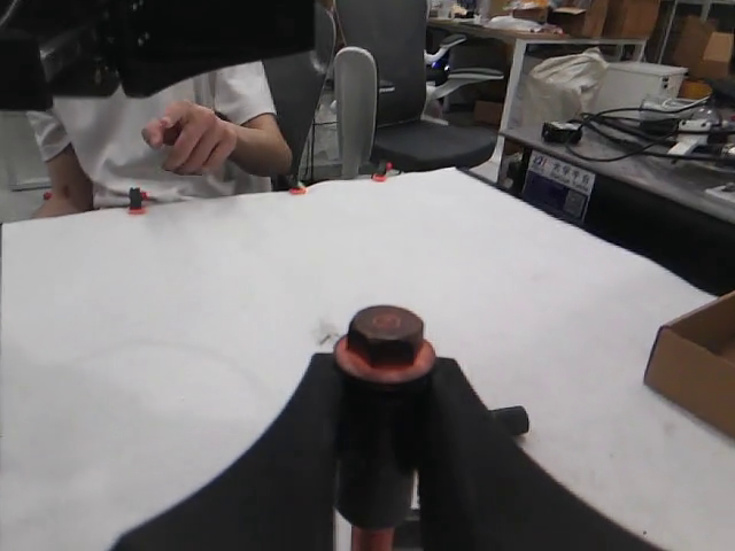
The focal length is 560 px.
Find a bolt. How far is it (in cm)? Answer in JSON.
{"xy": [386, 333], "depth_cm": 11.0}
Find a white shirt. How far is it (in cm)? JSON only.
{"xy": [244, 85], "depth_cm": 80.8}
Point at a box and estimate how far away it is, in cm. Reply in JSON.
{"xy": [690, 370], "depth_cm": 38.3}
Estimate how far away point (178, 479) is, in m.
0.317
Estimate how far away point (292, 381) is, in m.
0.396
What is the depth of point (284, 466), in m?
0.082
